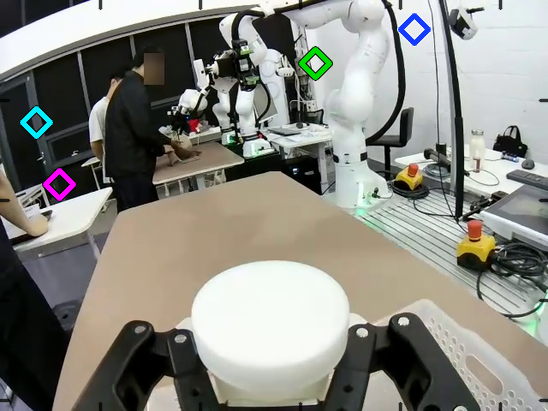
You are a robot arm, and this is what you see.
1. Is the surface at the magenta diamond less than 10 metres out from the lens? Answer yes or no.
Yes.
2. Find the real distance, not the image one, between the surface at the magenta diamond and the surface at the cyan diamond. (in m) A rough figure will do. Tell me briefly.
Best guess: 1.1 metres.
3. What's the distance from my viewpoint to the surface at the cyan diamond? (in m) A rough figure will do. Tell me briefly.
Around 3.9 metres.
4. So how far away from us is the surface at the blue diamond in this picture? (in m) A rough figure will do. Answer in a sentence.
I'd say 2.6 metres.
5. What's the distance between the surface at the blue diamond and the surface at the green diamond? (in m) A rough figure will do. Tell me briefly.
roughly 2.3 metres
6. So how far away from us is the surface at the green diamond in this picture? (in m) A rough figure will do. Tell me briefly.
Roughly 4.7 metres from the viewpoint.
